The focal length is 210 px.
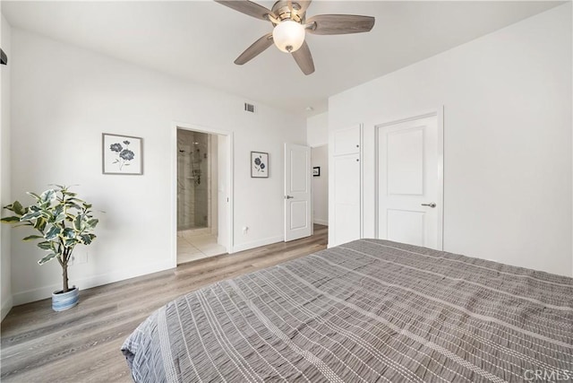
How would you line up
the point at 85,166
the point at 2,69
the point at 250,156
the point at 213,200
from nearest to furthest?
the point at 2,69 → the point at 85,166 → the point at 250,156 → the point at 213,200

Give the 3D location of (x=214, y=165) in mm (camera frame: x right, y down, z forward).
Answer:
(-1579, -569, 4648)

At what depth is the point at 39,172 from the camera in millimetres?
2125

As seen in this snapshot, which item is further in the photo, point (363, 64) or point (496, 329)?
point (363, 64)

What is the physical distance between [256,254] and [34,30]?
3.52m

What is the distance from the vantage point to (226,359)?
2.03 ft

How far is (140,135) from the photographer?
2660mm

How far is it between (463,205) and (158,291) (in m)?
3.44

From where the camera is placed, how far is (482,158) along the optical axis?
2.17 meters

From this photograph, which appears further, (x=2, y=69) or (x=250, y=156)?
(x=250, y=156)

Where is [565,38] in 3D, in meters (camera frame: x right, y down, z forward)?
(2.31, -1.27, 1.76)

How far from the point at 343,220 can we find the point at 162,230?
267 cm

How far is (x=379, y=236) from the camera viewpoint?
10.0ft

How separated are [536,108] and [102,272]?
468 cm

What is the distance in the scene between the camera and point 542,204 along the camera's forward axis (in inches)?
73.5

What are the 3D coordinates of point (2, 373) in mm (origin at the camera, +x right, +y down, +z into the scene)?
(-1748, 1118, 1305)

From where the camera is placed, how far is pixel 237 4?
134 centimetres

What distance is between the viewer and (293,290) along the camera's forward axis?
1.04 m

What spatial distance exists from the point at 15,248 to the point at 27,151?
0.94 meters

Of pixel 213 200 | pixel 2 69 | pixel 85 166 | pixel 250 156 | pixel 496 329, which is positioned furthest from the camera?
pixel 213 200

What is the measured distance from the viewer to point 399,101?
2764mm

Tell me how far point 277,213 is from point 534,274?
3.37 metres
